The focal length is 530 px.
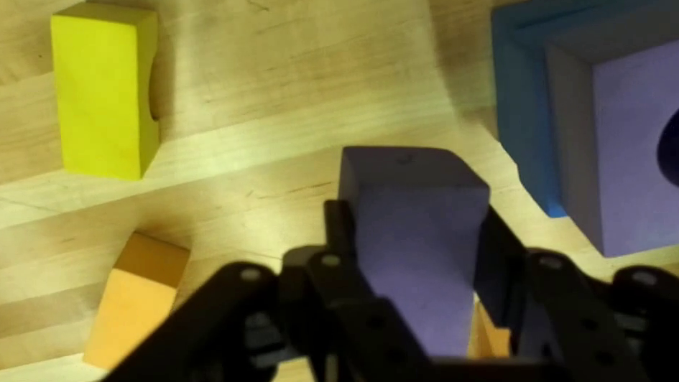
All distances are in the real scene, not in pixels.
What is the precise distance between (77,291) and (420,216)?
26.9 centimetres

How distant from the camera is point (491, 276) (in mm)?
148

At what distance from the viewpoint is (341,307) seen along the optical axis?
10.1 centimetres

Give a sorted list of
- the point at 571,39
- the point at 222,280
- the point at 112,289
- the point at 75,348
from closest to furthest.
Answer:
the point at 222,280
the point at 571,39
the point at 112,289
the point at 75,348

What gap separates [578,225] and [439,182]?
8.4 cm

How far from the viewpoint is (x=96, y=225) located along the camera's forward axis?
0.307 metres

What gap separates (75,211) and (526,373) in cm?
28.0

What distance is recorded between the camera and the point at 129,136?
0.787ft

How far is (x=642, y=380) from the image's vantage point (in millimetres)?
85

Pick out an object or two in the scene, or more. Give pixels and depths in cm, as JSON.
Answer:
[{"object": "purple block", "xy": [418, 265], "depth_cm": 15.5}, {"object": "yellow arch block", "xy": [99, 95], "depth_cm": 23.0}, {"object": "yellow-orange block", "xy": [134, 310], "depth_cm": 29.2}]

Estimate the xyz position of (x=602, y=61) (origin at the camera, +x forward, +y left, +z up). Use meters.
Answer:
(0.157, -0.076, 0.038)

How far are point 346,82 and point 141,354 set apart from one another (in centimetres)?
20.2

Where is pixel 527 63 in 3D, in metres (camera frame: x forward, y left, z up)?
(0.205, -0.072, 0.049)

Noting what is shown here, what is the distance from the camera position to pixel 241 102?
0.273 meters

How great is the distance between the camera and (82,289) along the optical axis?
1.081ft

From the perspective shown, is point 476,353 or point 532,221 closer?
point 532,221

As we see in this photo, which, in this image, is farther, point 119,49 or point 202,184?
point 202,184

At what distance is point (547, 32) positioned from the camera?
20.7 cm
